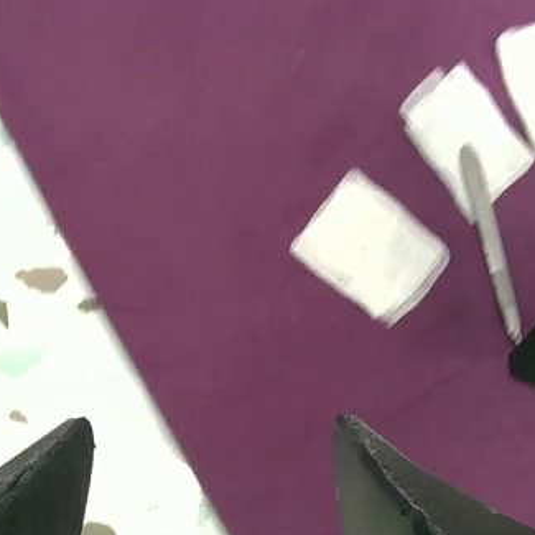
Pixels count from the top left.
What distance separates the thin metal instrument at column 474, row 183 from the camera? 13.0 in
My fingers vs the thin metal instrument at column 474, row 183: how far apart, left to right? 4.9 in right
